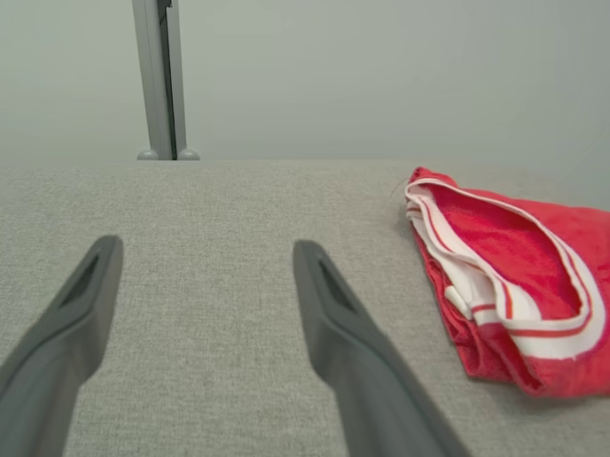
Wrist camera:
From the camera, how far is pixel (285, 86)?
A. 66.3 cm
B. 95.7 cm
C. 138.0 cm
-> A
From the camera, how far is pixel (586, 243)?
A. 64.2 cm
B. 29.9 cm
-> B
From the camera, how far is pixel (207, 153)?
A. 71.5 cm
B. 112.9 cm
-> A
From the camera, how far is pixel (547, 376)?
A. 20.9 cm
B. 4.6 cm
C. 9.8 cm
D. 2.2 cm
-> A
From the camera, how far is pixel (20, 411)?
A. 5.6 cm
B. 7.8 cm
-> A
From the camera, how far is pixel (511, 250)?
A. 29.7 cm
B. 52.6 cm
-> A
